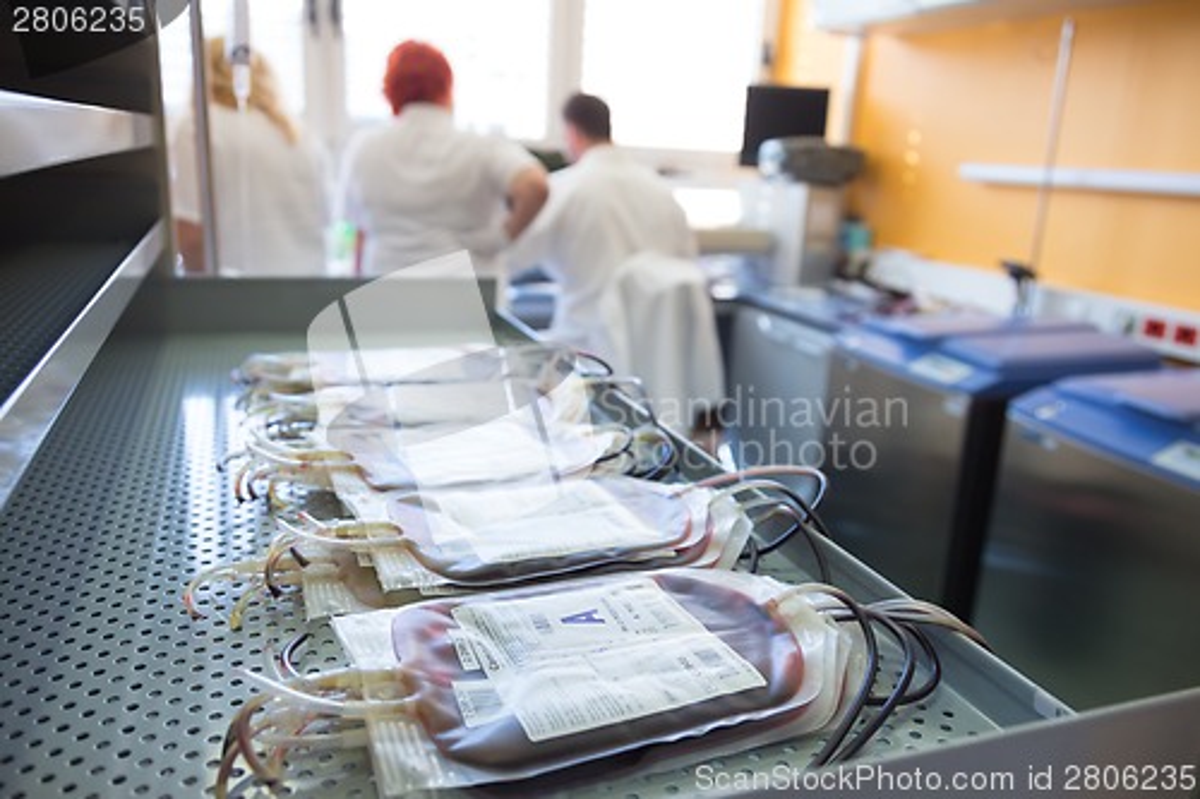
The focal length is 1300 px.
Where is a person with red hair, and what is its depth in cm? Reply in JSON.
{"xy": [433, 176], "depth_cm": 383.5}
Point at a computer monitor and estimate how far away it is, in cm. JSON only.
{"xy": [781, 116], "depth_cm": 494.1}
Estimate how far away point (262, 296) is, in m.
2.963
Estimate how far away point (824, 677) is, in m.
1.787
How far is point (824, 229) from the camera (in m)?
4.742
